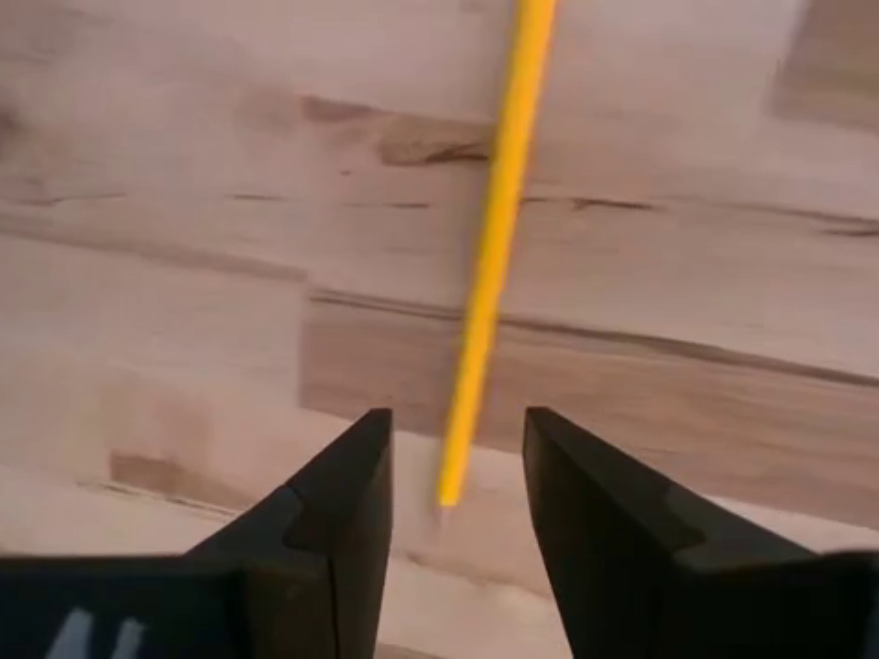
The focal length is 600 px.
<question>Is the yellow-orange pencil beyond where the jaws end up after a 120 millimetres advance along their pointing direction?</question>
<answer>no</answer>
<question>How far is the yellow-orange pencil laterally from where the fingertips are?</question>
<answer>8 millimetres to the right</answer>
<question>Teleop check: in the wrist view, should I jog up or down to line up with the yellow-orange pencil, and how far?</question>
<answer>3 millimetres up</answer>
